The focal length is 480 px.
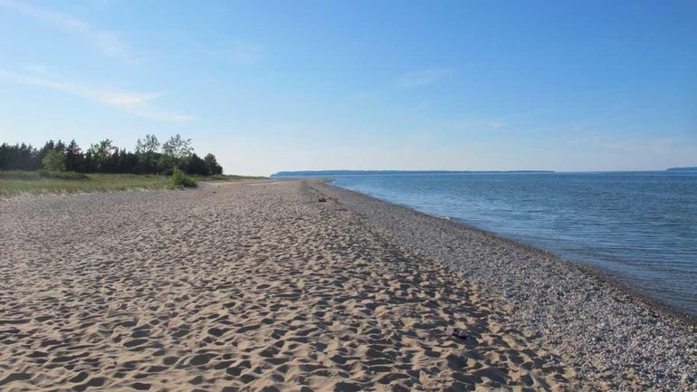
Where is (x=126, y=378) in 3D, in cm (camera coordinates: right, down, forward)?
(-233, 192, 506)

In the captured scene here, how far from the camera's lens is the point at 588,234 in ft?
78.2

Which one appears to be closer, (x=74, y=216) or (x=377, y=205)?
(x=74, y=216)

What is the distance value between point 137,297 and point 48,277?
300 centimetres

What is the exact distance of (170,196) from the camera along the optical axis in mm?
41688

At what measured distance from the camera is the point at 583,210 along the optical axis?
37.3 meters

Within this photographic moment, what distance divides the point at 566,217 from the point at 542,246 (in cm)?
1381

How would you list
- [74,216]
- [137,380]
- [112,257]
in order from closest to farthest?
[137,380] → [112,257] → [74,216]

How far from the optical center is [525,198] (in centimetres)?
5328

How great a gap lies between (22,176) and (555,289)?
225 ft

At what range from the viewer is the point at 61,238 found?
1598 cm

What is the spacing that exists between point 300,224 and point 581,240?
12682 mm

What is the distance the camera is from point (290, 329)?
6.83 metres

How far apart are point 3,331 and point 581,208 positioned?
40054mm

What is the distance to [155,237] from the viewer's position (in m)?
15.9

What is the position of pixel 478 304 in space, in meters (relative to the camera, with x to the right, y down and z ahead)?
(2.55, 2.13, 9.45)

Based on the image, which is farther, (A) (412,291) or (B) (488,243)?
(B) (488,243)

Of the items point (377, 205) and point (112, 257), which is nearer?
point (112, 257)

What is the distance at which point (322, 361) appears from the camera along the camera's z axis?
5.77 m

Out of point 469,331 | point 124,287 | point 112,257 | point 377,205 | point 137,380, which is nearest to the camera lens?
point 137,380

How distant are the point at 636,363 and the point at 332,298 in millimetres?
4799

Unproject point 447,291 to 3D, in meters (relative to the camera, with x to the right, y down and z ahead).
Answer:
(2.10, 2.02, 10.23)

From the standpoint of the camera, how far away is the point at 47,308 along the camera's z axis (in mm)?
7785
